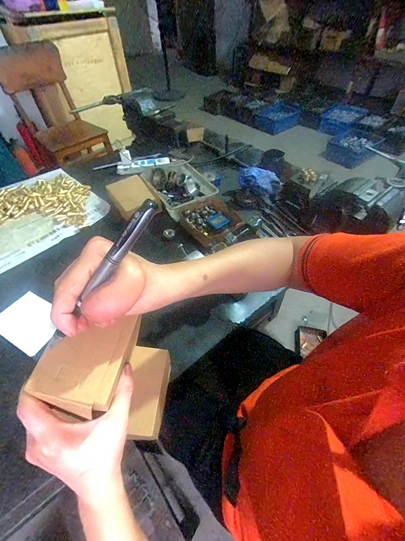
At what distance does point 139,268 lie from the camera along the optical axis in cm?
20.9

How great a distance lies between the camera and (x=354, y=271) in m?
0.28

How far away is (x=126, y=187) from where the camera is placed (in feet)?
2.65

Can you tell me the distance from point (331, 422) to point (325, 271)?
0.16 metres

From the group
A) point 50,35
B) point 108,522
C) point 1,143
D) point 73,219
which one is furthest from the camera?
point 1,143

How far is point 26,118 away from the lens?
1.66 m

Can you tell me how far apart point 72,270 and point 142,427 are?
0.26 m

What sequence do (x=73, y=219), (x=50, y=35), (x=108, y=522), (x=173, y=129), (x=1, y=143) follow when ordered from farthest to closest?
1. (x=1, y=143)
2. (x=50, y=35)
3. (x=173, y=129)
4. (x=73, y=219)
5. (x=108, y=522)

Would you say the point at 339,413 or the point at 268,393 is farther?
the point at 268,393

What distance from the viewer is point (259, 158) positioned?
948 mm

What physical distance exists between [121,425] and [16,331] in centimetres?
47.0

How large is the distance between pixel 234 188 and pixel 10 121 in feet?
6.45

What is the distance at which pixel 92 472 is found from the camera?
0.758 feet

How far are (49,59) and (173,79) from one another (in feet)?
2.63

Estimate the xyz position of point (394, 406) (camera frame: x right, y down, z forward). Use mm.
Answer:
(137, 96, 175)

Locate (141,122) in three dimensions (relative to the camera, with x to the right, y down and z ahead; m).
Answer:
(-0.260, -0.635, 1.058)

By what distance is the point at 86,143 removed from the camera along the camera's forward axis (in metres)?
1.72

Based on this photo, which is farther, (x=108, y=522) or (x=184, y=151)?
(x=184, y=151)

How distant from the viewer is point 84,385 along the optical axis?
21.0 centimetres

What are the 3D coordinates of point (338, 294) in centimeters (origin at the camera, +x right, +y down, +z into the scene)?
(16.6, 2.9, 29.9)

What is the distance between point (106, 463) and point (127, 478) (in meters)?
0.43

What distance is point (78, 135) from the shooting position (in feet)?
5.53

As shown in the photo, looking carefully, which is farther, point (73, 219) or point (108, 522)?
point (73, 219)
